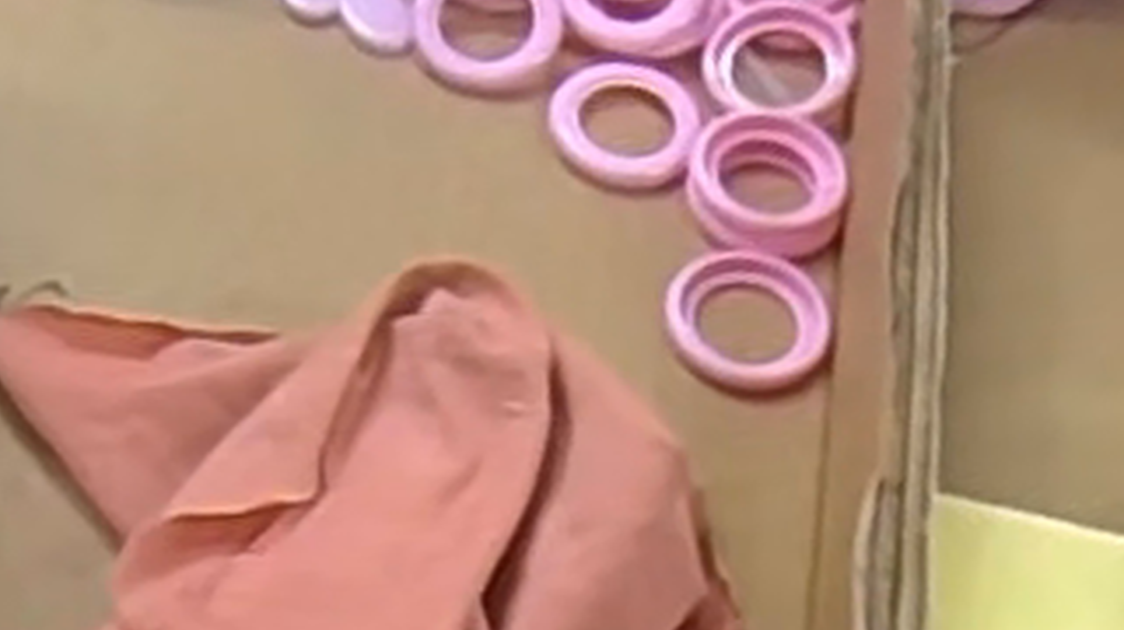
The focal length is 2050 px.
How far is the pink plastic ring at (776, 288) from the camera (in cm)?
47.1
